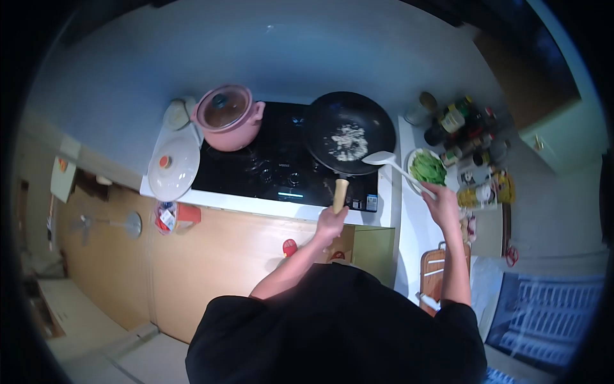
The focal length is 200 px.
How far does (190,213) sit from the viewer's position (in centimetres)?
123.7

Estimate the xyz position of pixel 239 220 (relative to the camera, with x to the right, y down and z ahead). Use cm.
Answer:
(-52.1, 14.9, 136.6)

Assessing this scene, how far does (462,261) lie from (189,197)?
93.4 cm

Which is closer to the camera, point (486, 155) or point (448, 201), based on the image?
point (448, 201)

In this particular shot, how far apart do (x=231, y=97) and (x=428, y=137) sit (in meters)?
0.784

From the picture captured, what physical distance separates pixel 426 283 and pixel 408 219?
0.869 ft

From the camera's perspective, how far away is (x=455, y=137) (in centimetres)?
67.6

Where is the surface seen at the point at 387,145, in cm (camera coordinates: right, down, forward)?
(25.7, -18.2, 61.2)

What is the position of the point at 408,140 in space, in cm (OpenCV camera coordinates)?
(40.9, -25.3, 73.5)

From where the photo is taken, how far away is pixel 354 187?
2.551 feet

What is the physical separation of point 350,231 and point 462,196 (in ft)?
2.848

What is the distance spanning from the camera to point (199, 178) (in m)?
0.715

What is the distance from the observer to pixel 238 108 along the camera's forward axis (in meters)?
0.529

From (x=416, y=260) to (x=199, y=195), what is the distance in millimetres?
903

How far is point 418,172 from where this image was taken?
65.8 cm

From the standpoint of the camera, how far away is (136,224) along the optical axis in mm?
1261

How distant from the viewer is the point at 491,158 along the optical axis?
2.004ft

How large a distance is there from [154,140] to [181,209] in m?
0.562

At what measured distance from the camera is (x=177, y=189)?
69.5 centimetres
